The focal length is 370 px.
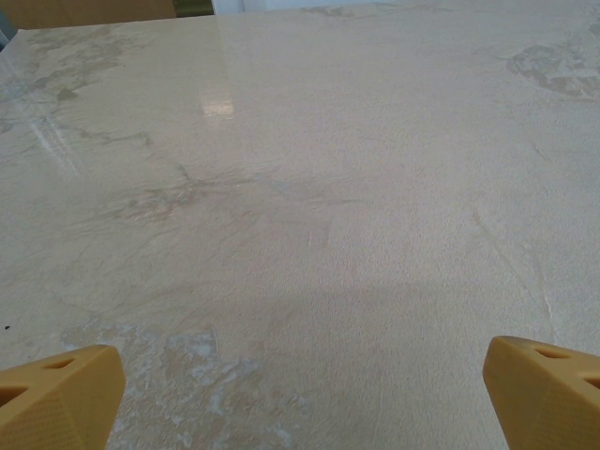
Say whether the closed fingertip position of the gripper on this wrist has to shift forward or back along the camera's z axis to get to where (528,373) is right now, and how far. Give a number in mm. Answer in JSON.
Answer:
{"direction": "back", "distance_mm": 17}

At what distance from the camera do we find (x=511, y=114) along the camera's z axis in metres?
0.25

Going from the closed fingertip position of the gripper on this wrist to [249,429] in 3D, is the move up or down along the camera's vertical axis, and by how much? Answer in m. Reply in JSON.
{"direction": "down", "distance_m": 0.046}

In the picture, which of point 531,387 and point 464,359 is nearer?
point 531,387

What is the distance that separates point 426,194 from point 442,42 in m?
0.19

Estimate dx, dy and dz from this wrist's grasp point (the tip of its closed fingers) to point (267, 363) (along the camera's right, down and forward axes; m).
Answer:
(-0.013, 0.026, 0.063)

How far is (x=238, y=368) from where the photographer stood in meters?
0.16

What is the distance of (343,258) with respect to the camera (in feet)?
0.62

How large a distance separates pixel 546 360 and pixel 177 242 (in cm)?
17.1

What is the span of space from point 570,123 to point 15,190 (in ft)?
1.21

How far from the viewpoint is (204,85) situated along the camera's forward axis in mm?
295

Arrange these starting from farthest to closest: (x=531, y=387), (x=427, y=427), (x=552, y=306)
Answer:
(x=552, y=306)
(x=427, y=427)
(x=531, y=387)

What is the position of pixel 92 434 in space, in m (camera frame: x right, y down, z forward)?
(-0.046, 0.048, 0.082)

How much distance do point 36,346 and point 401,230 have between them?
187 mm

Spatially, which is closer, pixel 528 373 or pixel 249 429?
pixel 528 373

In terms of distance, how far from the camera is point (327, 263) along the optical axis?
186mm

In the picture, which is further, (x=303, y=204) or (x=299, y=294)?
(x=303, y=204)

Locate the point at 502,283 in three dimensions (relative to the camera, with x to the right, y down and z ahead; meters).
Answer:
(0.099, 0.029, 0.174)

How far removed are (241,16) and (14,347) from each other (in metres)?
0.35

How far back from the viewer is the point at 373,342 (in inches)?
6.31

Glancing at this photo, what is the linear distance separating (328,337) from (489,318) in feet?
0.24

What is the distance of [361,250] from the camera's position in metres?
0.19

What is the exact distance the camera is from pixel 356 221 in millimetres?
202

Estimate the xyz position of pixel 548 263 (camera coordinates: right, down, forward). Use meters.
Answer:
(0.126, 0.021, 0.180)

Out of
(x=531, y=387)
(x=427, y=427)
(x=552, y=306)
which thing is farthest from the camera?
(x=552, y=306)

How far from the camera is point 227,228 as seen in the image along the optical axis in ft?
0.67

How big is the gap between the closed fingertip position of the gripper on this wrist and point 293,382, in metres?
0.07
